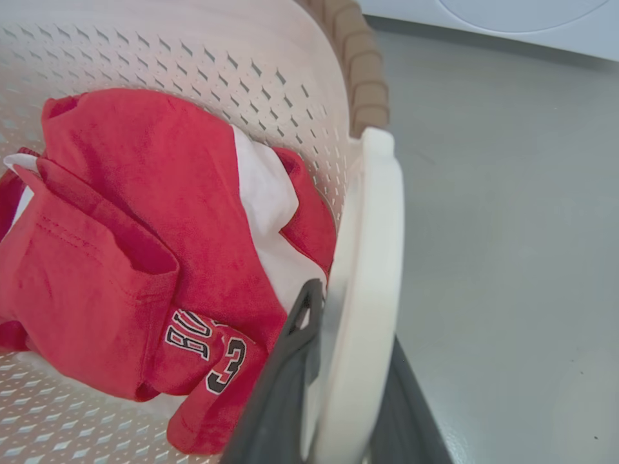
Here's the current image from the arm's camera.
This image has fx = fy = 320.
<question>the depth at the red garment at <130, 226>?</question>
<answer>Approximately 0.164 meters</answer>
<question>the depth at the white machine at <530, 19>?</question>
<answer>Approximately 0.147 meters</answer>
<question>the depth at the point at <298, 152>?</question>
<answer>Approximately 0.171 meters</answer>
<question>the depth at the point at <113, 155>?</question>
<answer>Approximately 0.170 meters</answer>
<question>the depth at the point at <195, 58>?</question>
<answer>Approximately 0.147 meters</answer>
